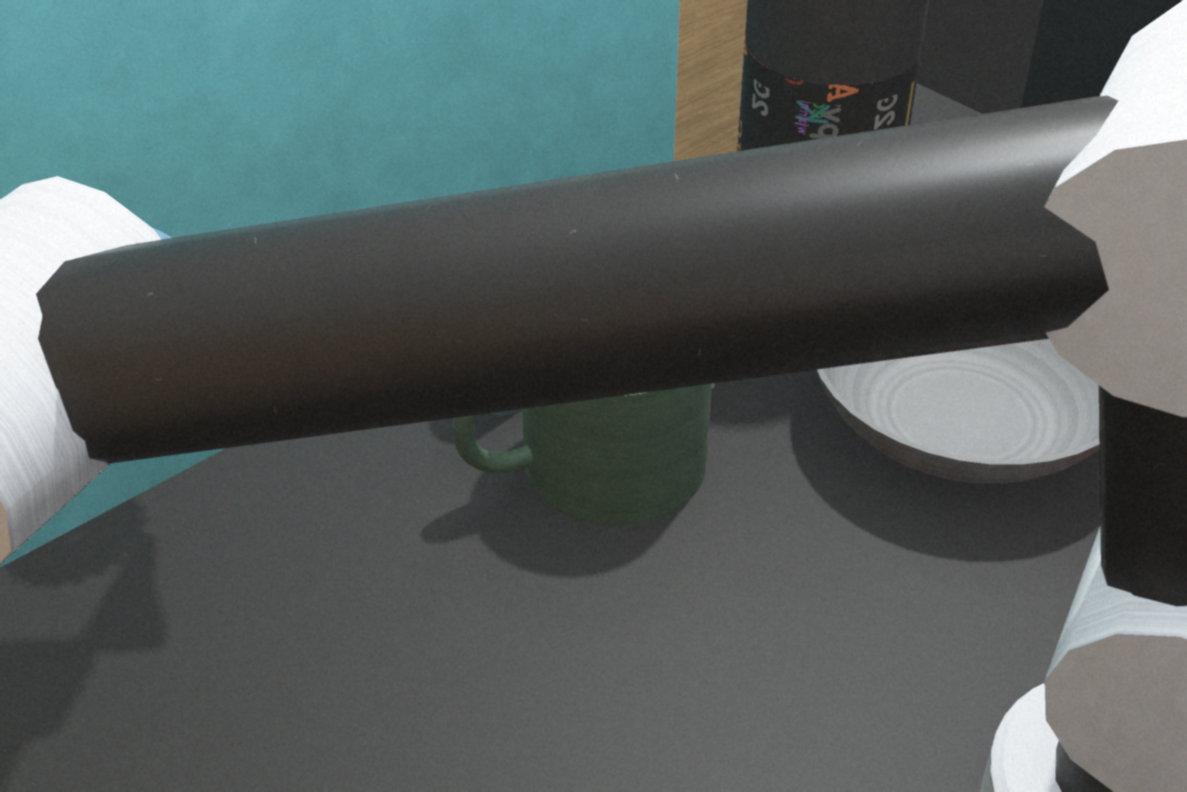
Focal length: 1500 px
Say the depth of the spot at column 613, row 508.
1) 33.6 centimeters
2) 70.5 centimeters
2
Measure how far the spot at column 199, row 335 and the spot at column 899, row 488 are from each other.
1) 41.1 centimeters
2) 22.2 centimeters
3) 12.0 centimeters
1
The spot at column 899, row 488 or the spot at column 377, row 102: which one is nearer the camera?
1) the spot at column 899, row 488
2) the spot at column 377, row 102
1
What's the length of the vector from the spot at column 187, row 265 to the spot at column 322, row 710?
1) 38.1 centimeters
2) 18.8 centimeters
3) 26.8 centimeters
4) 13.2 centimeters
3
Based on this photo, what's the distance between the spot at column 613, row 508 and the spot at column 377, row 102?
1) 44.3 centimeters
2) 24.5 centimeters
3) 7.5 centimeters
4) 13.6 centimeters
1
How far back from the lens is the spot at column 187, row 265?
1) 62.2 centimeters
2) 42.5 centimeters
2
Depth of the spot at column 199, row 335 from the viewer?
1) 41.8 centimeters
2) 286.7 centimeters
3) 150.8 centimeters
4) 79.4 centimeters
1
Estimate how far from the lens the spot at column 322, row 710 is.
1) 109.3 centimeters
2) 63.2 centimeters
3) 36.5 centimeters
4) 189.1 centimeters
2
